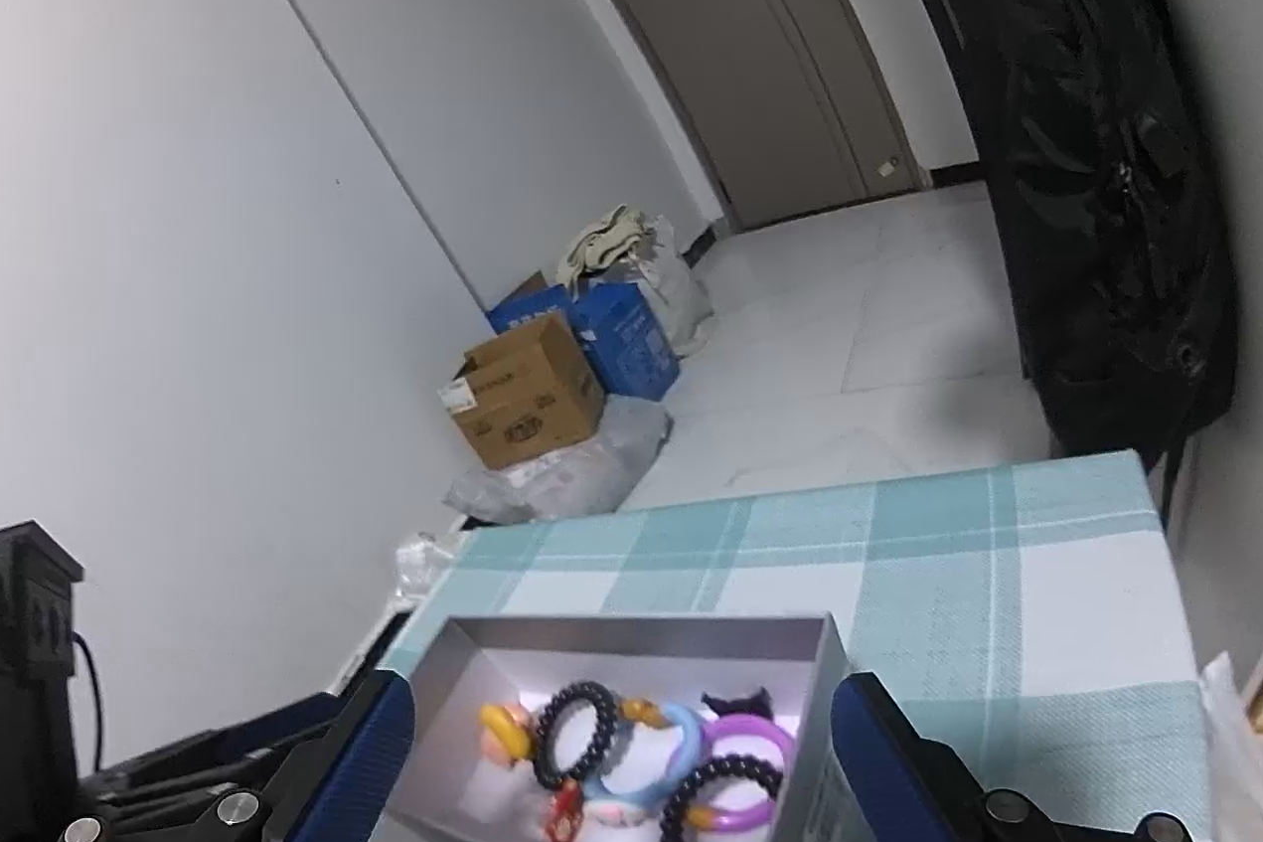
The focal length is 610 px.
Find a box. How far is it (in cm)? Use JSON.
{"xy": [522, 398], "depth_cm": 116.0}
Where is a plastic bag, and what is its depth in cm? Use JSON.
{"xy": [588, 478], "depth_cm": 114.3}
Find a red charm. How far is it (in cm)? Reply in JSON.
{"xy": [566, 810], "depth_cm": 22.0}
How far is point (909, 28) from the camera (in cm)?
146.5
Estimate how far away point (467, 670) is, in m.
0.280
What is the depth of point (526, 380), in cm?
113.8
